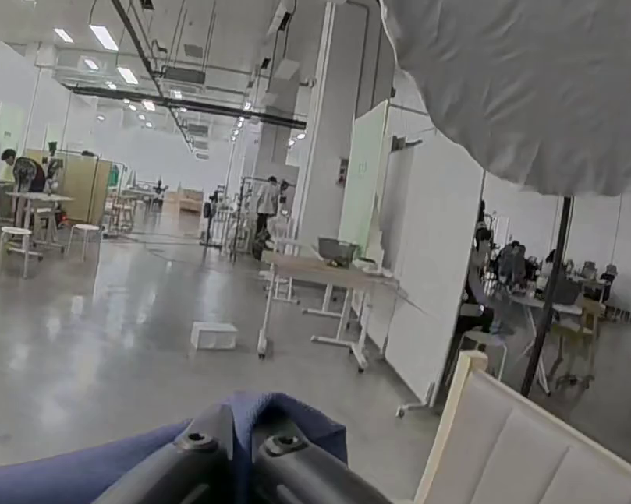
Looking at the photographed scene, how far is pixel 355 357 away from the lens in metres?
3.513

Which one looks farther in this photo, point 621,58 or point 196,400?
point 196,400

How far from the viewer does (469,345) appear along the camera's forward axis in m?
3.116

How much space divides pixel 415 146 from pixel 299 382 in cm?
207.7

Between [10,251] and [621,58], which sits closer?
[621,58]

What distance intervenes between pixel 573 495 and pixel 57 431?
1.856 metres

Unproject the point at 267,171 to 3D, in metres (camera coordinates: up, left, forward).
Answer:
(1.230, 0.729, 6.672)

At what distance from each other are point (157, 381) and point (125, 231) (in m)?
4.305

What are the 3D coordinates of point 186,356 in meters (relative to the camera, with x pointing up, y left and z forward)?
(-0.717, 0.858, 2.853)

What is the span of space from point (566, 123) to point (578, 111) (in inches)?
1.53

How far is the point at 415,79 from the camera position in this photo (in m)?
0.953

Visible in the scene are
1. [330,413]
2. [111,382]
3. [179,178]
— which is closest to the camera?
[111,382]

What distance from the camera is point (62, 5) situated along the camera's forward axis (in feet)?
18.950

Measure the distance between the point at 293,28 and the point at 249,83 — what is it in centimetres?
116.2

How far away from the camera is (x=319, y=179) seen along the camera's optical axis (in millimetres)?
5737

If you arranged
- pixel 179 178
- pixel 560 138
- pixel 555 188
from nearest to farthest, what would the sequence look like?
pixel 560 138 → pixel 555 188 → pixel 179 178

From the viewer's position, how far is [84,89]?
19.361 ft

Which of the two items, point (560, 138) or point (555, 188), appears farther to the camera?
point (555, 188)

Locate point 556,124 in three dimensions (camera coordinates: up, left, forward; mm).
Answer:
(262, -528, 850)

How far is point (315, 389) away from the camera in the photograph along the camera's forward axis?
277.7 centimetres

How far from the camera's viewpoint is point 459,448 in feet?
2.915

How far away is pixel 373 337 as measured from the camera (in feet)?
12.260

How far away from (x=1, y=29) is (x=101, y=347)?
251.41 inches
